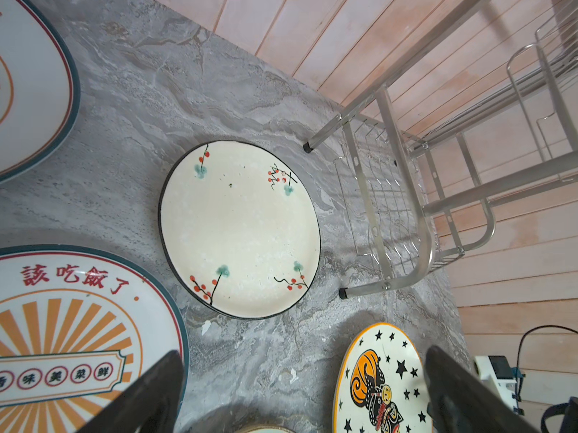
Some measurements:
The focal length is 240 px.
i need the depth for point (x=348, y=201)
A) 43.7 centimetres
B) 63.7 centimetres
A) 43.7 centimetres

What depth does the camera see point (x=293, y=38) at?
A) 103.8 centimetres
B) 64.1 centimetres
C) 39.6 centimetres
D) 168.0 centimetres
C) 39.6 centimetres

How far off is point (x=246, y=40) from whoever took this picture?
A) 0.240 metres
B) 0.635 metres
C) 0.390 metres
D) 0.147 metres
C) 0.390 metres

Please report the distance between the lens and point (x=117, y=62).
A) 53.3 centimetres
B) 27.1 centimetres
B) 27.1 centimetres

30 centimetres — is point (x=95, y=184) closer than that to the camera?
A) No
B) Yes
B) Yes

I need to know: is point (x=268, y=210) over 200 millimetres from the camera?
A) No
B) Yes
B) Yes

